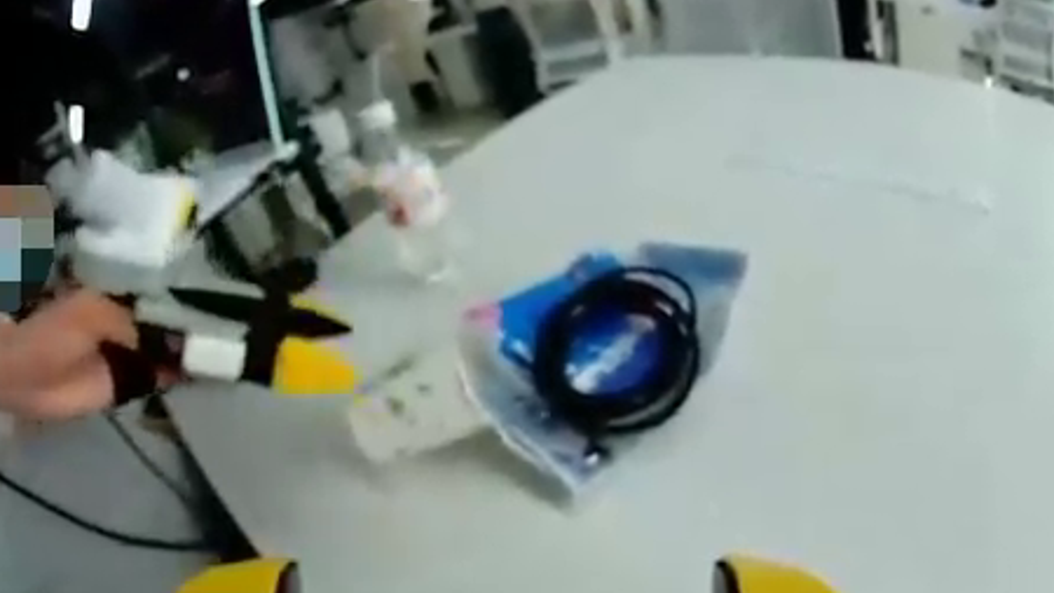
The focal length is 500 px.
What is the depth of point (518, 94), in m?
3.258
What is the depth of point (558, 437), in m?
0.266
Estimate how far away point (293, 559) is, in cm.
27.7
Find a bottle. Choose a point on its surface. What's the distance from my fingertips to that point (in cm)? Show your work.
Where the fingertips would meet: pixel (529, 546), depth ~ 12.8 cm
Bottle: pixel (406, 179), depth ~ 40.8 cm
Ahead = object depth - fingertip depth = 40.8 - 12.8 = 28.0 cm
Right of the fingertips ~ -8.1 cm
Down from the fingertips ~ -19.6 cm
Distance = sqrt(ahead**2 + right**2 + down**2) = sqrt(28.0**2 + (-8.1)**2 + (-19.6)**2) = 35.1 cm
